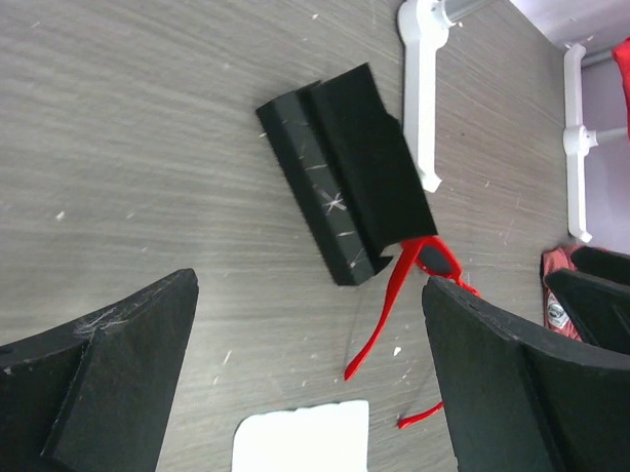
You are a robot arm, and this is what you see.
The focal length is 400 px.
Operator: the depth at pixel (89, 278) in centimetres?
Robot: approximately 22.8 cm
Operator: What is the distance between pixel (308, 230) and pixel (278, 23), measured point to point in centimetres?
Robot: approximately 17.2 cm
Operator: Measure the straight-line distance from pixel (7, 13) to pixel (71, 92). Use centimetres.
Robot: approximately 4.6 cm
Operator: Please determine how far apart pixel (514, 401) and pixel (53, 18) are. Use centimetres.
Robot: approximately 28.5 cm
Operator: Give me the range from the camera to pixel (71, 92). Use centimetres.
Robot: approximately 22.8 cm
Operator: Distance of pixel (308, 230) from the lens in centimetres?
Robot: approximately 33.2 cm
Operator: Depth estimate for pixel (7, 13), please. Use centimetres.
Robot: approximately 21.2 cm
